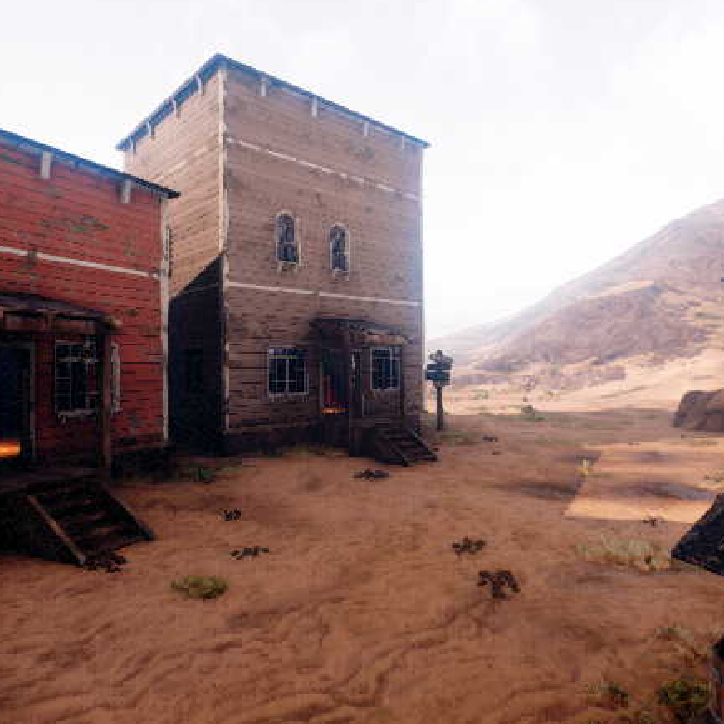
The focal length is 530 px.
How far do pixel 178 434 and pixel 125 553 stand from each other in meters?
9.75

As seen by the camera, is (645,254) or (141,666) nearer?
(141,666)

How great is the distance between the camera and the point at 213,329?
15.4 m

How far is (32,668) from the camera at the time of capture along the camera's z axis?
511 cm

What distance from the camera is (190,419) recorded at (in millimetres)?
16576

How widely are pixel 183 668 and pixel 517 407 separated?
29150 millimetres

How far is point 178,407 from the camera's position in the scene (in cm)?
1721

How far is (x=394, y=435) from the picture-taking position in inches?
615

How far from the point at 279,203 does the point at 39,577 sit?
38.4ft

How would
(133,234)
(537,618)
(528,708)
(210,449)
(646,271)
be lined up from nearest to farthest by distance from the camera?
1. (528,708)
2. (537,618)
3. (133,234)
4. (210,449)
5. (646,271)

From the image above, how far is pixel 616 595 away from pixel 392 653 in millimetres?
2886

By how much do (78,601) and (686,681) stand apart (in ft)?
21.0

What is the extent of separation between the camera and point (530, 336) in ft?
197

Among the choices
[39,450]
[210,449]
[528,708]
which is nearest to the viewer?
[528,708]

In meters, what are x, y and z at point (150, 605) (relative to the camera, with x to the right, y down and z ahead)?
(-2.42, 2.81, 6.35)

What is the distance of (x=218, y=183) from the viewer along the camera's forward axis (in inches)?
595

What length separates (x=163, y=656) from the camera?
520 cm

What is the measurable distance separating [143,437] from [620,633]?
1101 centimetres

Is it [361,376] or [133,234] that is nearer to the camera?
[133,234]

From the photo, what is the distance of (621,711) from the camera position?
3.96m

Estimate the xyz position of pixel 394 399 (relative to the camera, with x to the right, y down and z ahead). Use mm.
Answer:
(1220, 1348, 19072)

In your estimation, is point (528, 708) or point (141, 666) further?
point (141, 666)

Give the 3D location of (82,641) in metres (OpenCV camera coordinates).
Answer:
(-2.78, 2.81, 5.57)
